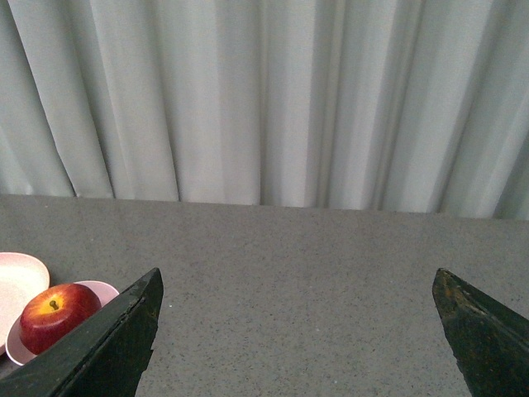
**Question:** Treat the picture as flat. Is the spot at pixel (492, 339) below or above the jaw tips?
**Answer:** The spot at pixel (492, 339) appears below the jaw tips in the picture.

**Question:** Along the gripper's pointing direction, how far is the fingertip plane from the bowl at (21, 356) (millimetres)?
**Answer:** Looks like 146 millimetres.

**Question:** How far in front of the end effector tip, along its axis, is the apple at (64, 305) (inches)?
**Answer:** Looks like 6.9 inches.

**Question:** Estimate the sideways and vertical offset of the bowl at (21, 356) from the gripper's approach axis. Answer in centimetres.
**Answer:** To line the gripper up with the bowl at (21, 356) in its own frame, it should move 27.2 centimetres to the left and 25.1 centimetres down.

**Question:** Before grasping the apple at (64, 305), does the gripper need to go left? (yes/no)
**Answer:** Yes.

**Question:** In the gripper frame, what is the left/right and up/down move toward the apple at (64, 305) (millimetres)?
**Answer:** Go 226 millimetres to the left and 205 millimetres down.

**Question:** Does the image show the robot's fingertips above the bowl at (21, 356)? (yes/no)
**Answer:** Yes.

